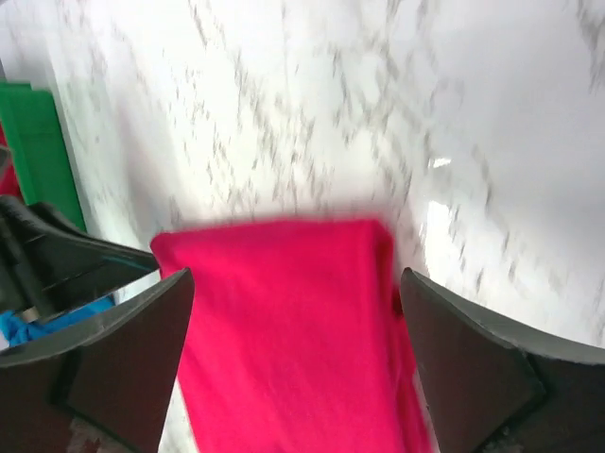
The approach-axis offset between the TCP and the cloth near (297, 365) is 0.01 metres.
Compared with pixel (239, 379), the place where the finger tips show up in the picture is higher.
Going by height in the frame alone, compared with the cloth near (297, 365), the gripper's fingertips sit higher.
